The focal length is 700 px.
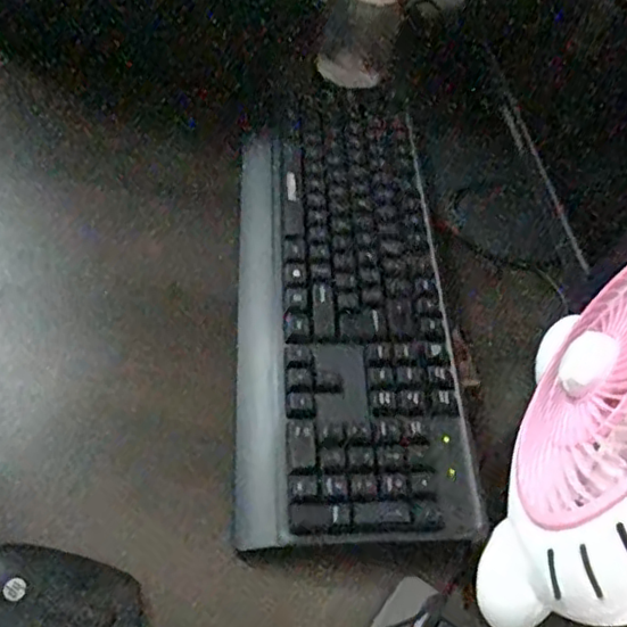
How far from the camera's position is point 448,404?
489 mm

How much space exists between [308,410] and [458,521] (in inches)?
4.82

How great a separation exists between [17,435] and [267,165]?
0.307 metres

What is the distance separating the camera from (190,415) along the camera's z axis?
508 mm

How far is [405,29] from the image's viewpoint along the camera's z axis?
0.664 m

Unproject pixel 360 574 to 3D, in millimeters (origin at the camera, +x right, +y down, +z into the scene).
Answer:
(29, 161, 431)

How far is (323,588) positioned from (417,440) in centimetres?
11.4

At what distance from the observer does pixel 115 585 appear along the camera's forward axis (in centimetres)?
41.5

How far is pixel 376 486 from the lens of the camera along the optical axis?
0.454 meters

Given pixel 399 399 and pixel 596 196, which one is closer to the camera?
pixel 399 399

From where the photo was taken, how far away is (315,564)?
1.430 ft

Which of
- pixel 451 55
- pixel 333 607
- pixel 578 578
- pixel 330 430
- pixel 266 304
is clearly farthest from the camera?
pixel 451 55

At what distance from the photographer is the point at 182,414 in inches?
20.06

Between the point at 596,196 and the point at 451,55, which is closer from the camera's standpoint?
the point at 596,196

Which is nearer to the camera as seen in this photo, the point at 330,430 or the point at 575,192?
the point at 330,430

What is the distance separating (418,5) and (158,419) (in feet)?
1.421

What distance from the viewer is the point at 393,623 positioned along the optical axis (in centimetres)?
41.9

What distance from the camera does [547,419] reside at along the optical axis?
437mm

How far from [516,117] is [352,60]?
0.617 feet

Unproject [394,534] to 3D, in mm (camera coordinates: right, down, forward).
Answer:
(51, 139, 439)

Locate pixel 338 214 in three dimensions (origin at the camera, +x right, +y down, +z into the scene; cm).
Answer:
(2.1, -8.4, 59.7)

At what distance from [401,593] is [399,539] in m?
0.031

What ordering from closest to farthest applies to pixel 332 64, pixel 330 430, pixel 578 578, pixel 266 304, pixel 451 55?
pixel 578 578 < pixel 330 430 < pixel 266 304 < pixel 451 55 < pixel 332 64
